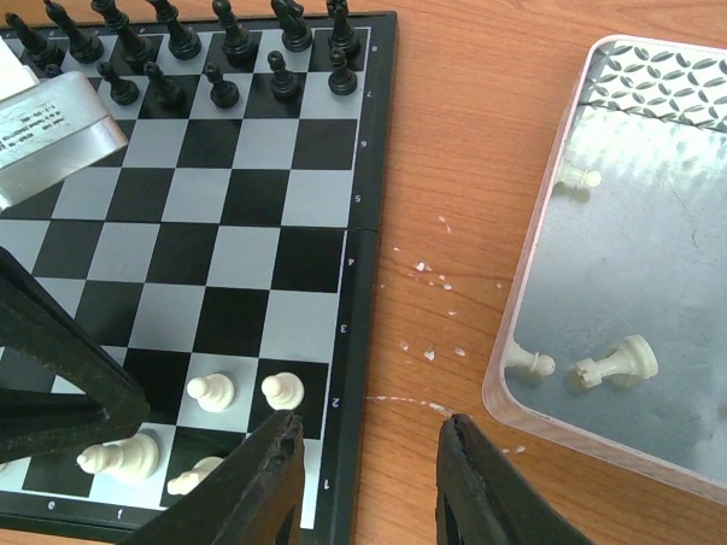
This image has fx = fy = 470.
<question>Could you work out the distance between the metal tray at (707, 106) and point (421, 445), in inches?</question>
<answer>8.2 in</answer>
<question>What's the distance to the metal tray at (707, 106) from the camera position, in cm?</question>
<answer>22.1 cm</answer>
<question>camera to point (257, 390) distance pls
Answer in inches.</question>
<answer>8.0 in</answer>
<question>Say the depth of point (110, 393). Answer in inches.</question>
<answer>6.7 in</answer>
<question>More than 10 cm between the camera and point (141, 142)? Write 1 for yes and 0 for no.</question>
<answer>1</answer>
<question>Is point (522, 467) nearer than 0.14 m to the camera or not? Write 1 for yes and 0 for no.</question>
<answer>0</answer>
